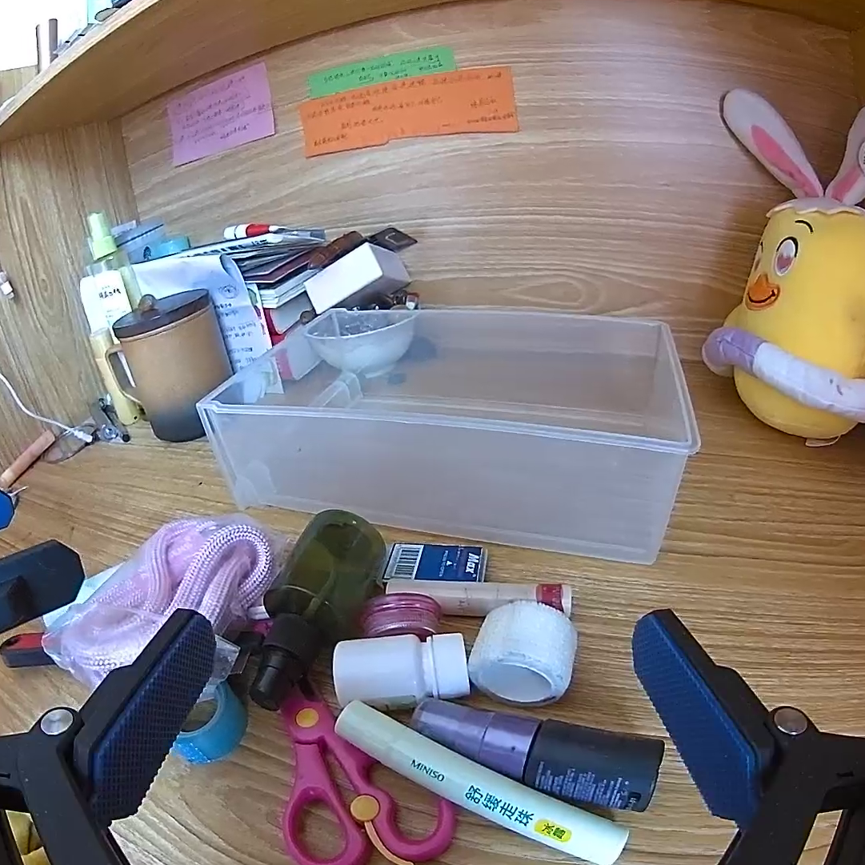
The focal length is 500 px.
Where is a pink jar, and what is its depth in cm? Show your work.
Location: (399, 614)
Endpoints: (361, 615), (442, 616)
Size in the image = √((442 − 361)² + (616 − 615)²) = 81 px
Actual size ≈ 3.3 cm
Depth = focal length × actual size / size in the image = 500 × 3.3 / 81 = 20.4 cm
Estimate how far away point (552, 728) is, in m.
0.14
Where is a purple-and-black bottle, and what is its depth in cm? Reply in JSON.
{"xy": [545, 751], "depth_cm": 13.8}
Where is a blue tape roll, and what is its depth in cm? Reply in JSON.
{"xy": [208, 723], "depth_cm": 16.4}
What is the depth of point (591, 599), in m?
0.22
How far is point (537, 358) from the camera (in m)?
0.34
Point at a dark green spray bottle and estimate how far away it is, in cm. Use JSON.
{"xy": [321, 586], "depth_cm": 20.0}
